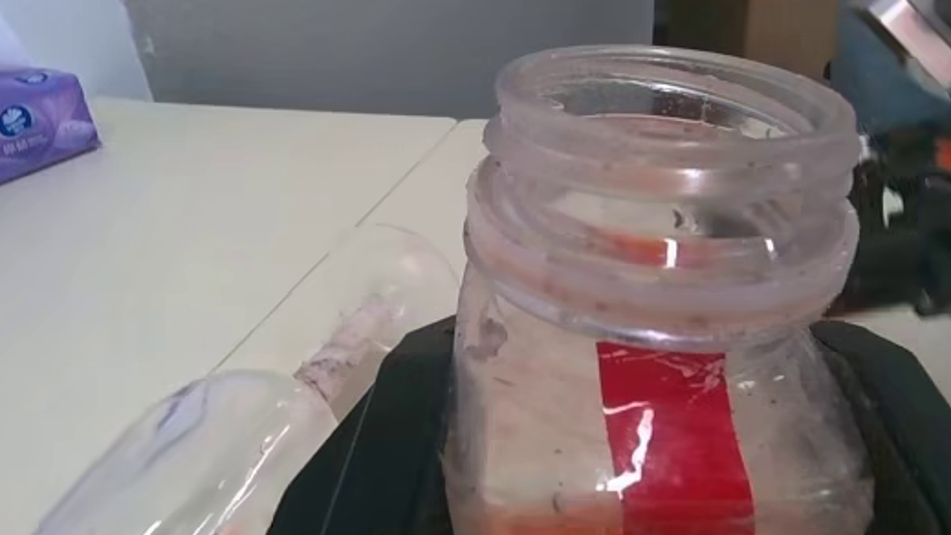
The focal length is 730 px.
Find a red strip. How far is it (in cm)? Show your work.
Position in the image: (682, 479)
Opposite edges: (623, 525), (753, 518)
Size in pixels = sqrt((753 - 623)^2 + (525 - 518)^2) = 130 px
Physical size: about 1.1 cm
Distance from the camera = focal length * physical size / size in pixels = 730 * 1.1 / 130 = 6.2 cm
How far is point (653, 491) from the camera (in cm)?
6.1
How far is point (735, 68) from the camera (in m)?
0.084
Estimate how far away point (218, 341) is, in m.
0.360
